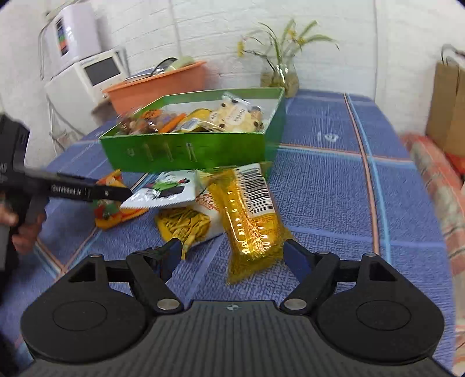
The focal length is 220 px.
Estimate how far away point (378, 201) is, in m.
0.21
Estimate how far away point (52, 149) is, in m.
0.87
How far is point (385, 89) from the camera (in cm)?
49.5
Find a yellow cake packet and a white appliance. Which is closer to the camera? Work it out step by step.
Yellow cake packet: pixel (257, 233), depth ≈ 16.9 cm
White appliance: pixel (75, 93), depth ≈ 64.9 cm
Depths: 16.9 < 64.9
Answer: yellow cake packet
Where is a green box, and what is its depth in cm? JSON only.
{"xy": [152, 152], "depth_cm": 28.8}
